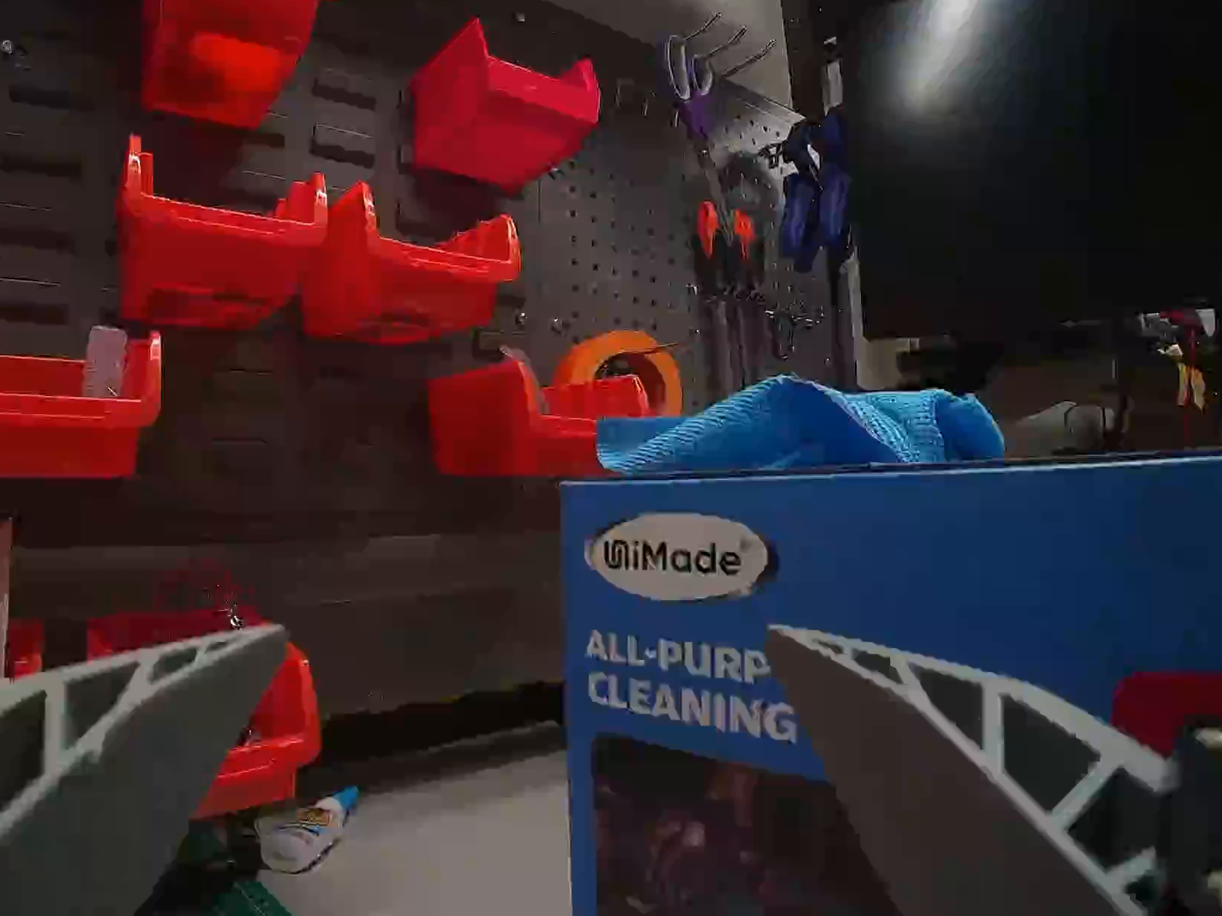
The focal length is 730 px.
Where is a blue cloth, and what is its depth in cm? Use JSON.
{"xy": [787, 419], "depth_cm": 27.2}
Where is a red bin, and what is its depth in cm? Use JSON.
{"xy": [195, 265], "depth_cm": 37.0}
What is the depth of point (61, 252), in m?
0.454
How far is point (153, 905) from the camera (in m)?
0.368
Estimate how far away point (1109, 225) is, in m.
0.588
